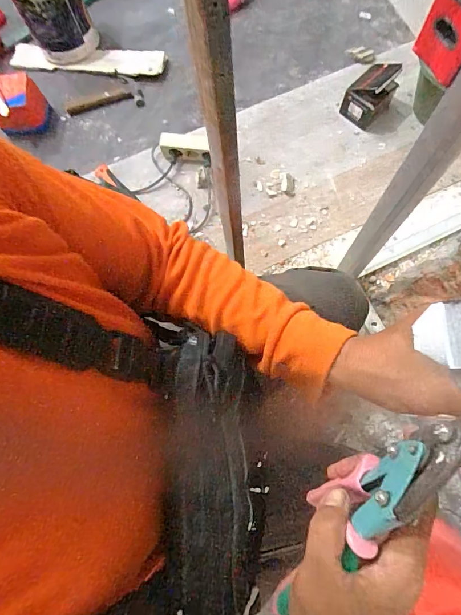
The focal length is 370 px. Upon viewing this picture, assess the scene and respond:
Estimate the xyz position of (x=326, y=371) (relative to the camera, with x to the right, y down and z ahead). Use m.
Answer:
(0.078, 0.052, 0.297)

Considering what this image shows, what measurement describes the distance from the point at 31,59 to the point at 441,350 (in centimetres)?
142.7

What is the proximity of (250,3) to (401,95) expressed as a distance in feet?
1.912

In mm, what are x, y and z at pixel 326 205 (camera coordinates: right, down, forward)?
(253, -267, 943)

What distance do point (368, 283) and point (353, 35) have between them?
81.8 centimetres

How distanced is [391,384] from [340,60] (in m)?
1.128

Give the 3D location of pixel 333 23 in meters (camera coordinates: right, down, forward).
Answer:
(0.321, -0.885, 1.098)

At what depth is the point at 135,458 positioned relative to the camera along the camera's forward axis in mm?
281

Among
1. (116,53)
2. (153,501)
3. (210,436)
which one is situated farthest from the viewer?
(116,53)

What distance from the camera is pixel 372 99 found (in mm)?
908

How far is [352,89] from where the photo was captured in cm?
90.9

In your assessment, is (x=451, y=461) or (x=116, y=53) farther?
(x=116, y=53)

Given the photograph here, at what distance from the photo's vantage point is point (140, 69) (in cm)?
105.3

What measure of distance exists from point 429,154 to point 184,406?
39.7 cm

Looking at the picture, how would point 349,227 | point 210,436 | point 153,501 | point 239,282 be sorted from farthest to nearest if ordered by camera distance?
point 349,227
point 239,282
point 210,436
point 153,501

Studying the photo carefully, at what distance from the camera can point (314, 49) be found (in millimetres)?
1088

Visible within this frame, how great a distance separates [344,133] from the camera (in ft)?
3.253

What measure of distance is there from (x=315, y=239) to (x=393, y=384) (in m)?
0.710

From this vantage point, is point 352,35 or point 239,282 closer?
point 239,282

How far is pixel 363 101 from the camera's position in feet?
3.035

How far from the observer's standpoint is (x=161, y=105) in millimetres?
1056

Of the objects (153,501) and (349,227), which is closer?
(153,501)

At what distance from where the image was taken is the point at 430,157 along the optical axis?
16.74 inches
